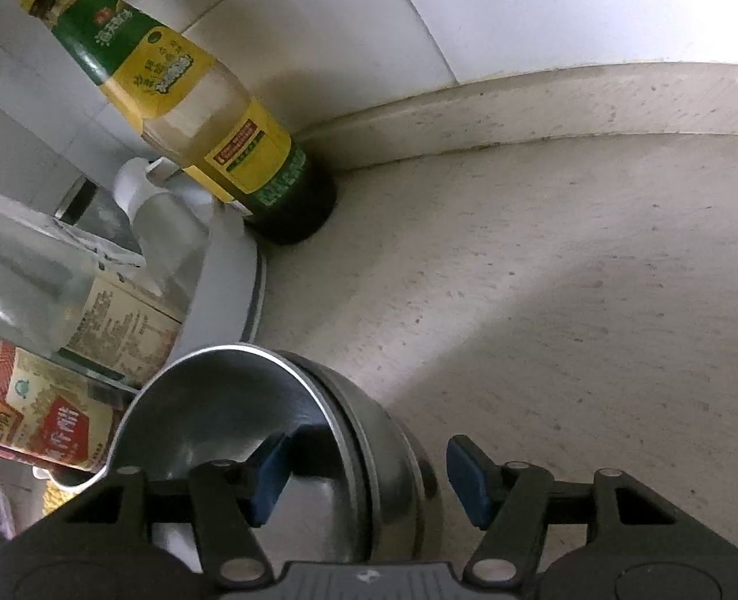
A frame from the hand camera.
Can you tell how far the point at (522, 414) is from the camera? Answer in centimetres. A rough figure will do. 17 centimetres
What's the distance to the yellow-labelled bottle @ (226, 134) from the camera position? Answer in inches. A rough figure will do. 9 inches
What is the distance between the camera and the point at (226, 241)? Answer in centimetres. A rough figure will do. 28 centimetres
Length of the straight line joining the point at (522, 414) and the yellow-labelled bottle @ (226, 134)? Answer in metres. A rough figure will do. 0.22 metres
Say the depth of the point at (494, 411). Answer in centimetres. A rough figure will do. 18 centimetres
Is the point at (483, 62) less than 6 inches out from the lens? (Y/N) N
